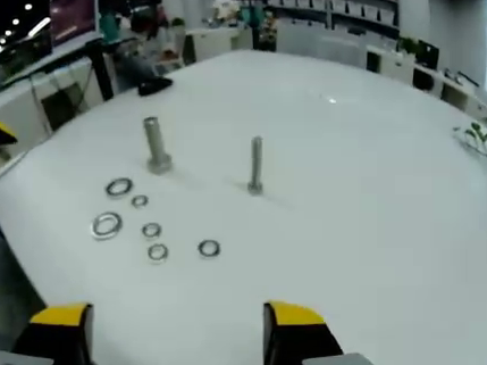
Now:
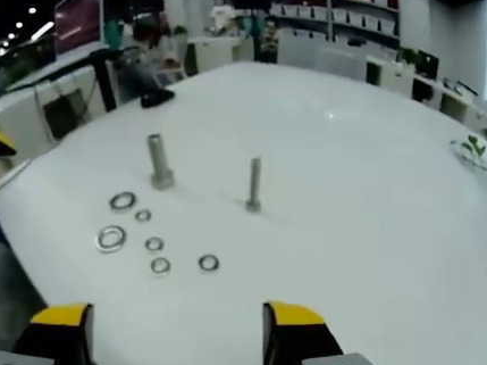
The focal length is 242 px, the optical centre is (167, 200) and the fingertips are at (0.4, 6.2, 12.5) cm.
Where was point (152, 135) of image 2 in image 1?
[148, 118]
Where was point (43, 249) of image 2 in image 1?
[38, 239]
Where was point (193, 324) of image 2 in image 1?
[192, 315]
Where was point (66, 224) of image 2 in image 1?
[61, 212]
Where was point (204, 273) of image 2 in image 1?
[204, 259]
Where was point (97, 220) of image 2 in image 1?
[92, 207]
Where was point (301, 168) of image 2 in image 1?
[303, 151]
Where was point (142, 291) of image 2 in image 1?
[139, 280]
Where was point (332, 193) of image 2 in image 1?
[335, 176]
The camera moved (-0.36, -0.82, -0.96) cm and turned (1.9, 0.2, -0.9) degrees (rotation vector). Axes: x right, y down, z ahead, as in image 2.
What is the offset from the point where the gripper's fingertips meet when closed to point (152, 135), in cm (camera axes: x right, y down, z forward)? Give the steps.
In image 1: (148, 118)
Lens distortion: small
Corrected for the turn = (148, 118) rotated by (-1.9, -0.2, 0.9) degrees = (149, 127)
Shift in y = 127 - 135 = -8 px, too small to triangulate
Depth: about 28.0 cm
Right of the camera = (x - centre x) * depth / focal length = (152 - 167) * 28.0 / 242 = -1.7 cm
Down from the camera = (y - centre y) * depth / focal length = (135 - 200) * 28.0 / 242 = -7.5 cm
From the fingertips = (right, down, depth) - fingertips = (-1.7, -7.5, 28.0) - (0.4, 6.2, 12.5) = (-2.1, -13.7, 15.5) cm
Between the fingers? no
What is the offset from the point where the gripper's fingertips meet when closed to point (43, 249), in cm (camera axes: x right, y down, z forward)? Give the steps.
In image 1: (38, 239)
Lens distortion: too large to triangulate
Depth: about 25.6 cm
Right of the camera: about -14.7 cm
Down from the camera: about 5.9 cm
From the fingertips = (right, down, depth) - fingertips = (-14.7, 5.9, 25.6) - (0.4, 6.2, 12.5) = (-15.1, -0.3, 13.1) cm
Between the fingers? no
